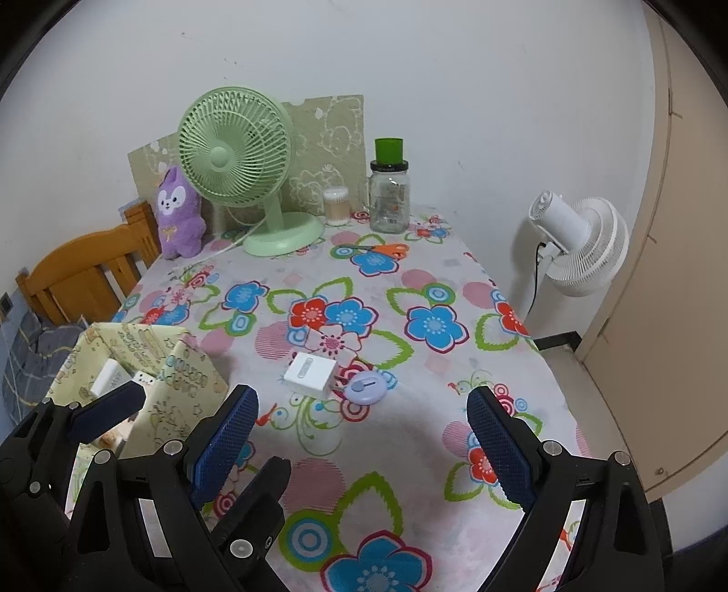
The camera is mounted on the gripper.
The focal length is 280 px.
* **the spot at (500, 490) / the spot at (442, 345) distance (millimetres):** 179
* **the spot at (500, 490) distance from lens (millimetres):** 186
* **the spot at (442, 345) depth value (millimetres):** 320
